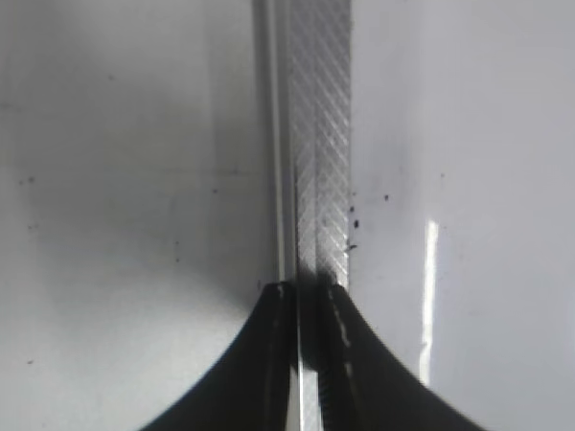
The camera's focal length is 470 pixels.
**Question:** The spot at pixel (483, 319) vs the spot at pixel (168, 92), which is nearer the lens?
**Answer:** spot at pixel (168, 92)

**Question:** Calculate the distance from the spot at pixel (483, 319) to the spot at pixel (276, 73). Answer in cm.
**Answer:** 10.5

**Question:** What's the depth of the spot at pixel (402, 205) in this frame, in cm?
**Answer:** 13.5

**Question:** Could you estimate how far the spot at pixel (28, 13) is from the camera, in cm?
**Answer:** 9.4

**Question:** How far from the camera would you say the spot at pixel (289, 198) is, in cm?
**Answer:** 11.4

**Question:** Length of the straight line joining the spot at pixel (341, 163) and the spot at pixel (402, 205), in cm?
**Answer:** 3.1

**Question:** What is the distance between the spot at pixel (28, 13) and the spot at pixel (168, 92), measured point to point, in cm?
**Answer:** 3.1

